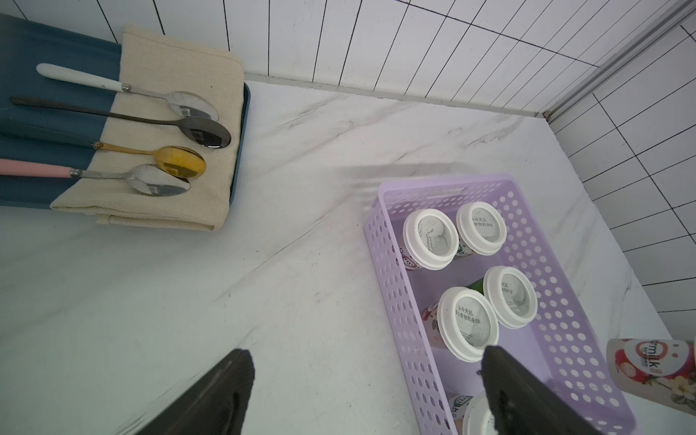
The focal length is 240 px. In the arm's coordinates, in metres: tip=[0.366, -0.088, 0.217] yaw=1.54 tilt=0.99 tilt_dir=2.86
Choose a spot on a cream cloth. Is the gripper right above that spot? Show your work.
Cream cloth: pixel (181, 59)
Going straight down, the gripper lands at: (291, 354)
Error right in the picture ~ -0.187 m
Error up in the picture ~ 0.321 m
Picture right, in the arm's axes = (cos(yaw), sin(yaw)) = (cos(1.54), sin(1.54)) = (0.031, 1.000)
Picture up, in the arm's axes = (-sin(yaw), cos(yaw)) = (-1.000, 0.031)
Move = error right * picture right + error up * picture up = -0.187 * (0.031, 1.000) + 0.321 * (-1.000, 0.031) = (-0.327, -0.177) m
Target = tip + move = (0.366, -0.088) + (-0.327, -0.177) = (0.039, -0.265) m
Length of the move = sqrt((-0.327)**2 + (-0.177)**2) = 0.372 m
Lined up (within 0.02 m)? 0.372 >= 0.02, so no
